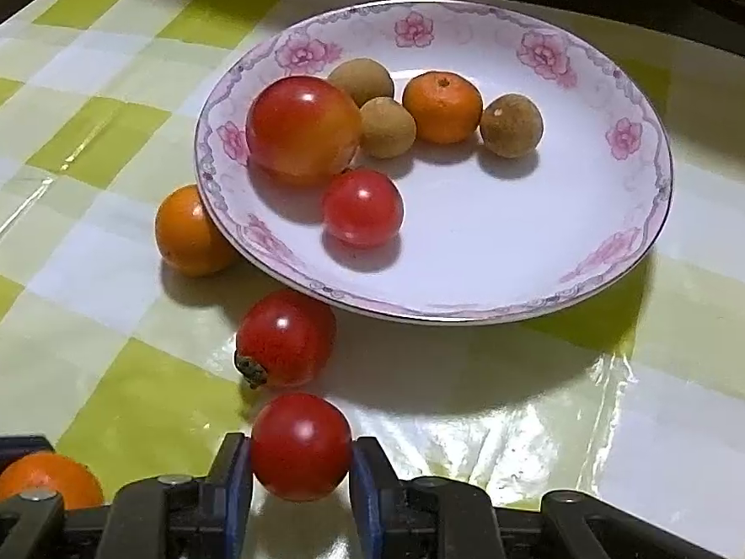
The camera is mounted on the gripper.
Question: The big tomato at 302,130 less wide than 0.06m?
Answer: yes

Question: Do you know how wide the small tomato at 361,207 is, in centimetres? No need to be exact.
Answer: 3cm

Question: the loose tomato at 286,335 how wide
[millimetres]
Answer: 29mm

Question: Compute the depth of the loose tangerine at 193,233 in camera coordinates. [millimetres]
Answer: 218mm

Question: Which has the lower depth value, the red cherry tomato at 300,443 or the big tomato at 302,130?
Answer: the red cherry tomato

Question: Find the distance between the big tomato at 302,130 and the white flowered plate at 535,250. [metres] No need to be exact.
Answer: 0.09m

